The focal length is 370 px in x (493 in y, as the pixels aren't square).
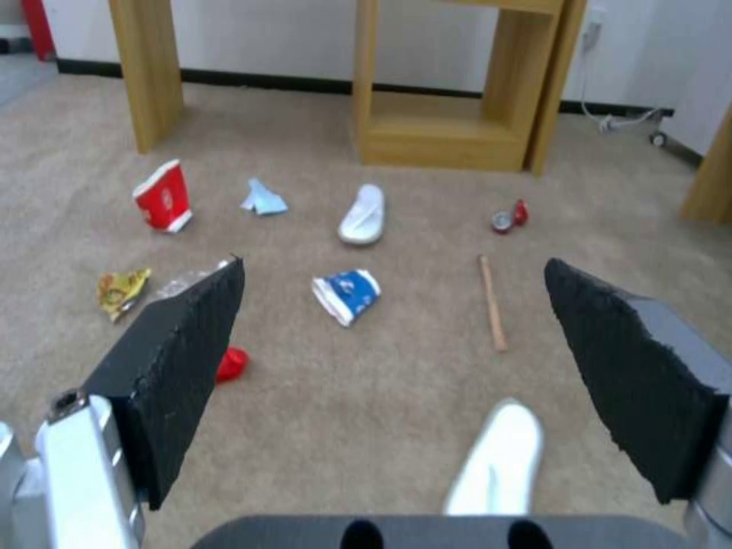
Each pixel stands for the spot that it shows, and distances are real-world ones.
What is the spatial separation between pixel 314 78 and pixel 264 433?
140.9 centimetres

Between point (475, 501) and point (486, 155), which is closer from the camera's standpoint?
point (475, 501)

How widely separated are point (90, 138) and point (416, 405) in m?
1.217

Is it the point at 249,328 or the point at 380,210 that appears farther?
the point at 380,210

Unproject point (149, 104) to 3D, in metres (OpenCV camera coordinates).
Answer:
(-0.682, -0.395, 1.139)

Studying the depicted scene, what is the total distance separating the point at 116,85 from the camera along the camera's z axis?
151.5 cm

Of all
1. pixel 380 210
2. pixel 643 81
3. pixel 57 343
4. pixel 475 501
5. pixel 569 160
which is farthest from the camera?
pixel 643 81

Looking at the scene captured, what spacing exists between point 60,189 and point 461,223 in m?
1.073

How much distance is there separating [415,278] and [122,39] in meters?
0.941

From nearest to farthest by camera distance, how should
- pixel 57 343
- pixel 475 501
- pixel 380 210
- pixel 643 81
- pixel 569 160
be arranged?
1. pixel 475 501
2. pixel 57 343
3. pixel 380 210
4. pixel 569 160
5. pixel 643 81

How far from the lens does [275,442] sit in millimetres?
545

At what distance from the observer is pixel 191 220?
0.907 metres

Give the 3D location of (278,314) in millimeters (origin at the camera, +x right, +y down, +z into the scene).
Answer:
(-172, 62, 720)

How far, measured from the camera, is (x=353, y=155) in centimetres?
126.0

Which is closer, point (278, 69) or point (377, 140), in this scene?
point (377, 140)

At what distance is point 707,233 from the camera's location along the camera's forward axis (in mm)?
1110

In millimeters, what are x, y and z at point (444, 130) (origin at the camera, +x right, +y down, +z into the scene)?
(265, -359, 1231)

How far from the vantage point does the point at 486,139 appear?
121.8 centimetres

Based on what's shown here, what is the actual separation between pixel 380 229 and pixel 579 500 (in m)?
0.586

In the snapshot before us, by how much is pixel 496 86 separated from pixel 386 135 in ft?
1.788

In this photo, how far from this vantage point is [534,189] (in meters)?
1.212

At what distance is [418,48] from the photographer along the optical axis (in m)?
1.667

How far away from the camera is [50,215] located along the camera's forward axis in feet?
2.856
